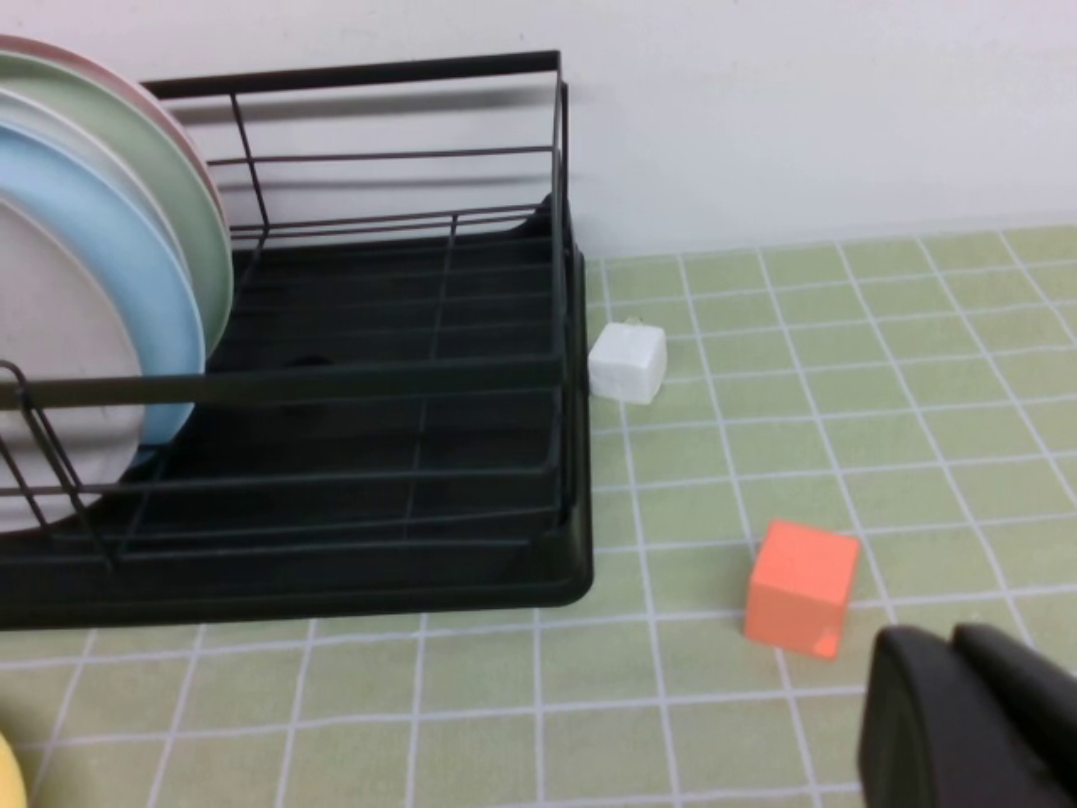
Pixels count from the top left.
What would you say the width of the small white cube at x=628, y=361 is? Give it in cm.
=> Approximately 4.7cm.
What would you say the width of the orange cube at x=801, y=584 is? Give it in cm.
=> Approximately 3.9cm.
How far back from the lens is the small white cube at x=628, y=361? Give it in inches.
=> Approximately 22.2in.
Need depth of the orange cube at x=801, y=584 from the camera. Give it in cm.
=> Approximately 41.1cm.
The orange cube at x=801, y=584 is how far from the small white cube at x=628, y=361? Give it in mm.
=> Approximately 191mm.
